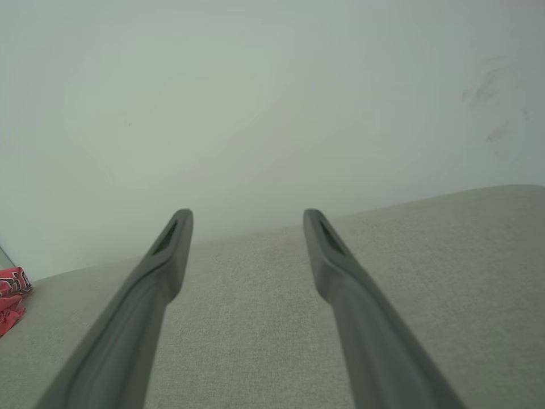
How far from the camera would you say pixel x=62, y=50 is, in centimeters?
It's about 55 centimeters away.
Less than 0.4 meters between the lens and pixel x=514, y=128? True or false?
False.
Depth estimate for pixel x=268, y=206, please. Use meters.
I'd say 0.68 meters.
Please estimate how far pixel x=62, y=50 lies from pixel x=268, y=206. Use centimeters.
58 centimeters or so.
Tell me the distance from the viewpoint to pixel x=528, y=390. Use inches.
About 8 inches.
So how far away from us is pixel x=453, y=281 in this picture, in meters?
The depth is 0.30 meters.
